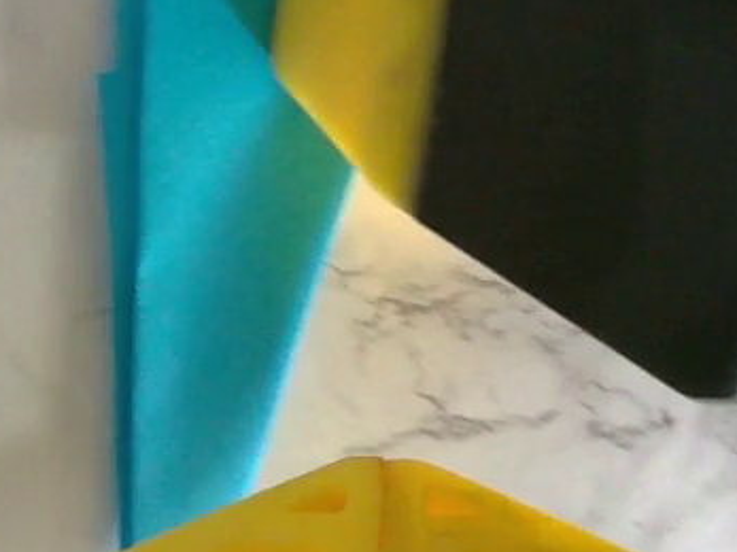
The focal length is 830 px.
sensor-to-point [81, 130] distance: 0.098 meters
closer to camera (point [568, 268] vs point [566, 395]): point [568, 268]
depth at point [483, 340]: 0.142 meters
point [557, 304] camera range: 0.077 meters
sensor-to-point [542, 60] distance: 0.073 meters
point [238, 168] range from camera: 0.109 meters
